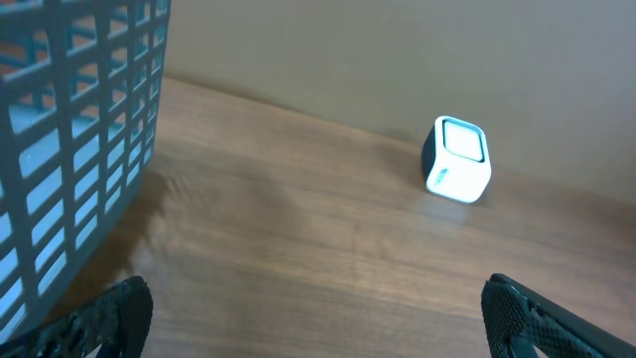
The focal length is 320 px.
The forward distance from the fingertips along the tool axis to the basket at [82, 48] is 0.097 meters.
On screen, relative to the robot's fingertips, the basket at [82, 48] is higher.
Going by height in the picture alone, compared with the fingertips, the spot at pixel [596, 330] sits lower.
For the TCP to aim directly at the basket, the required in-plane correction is 0.114 meters left and 0.061 meters up.
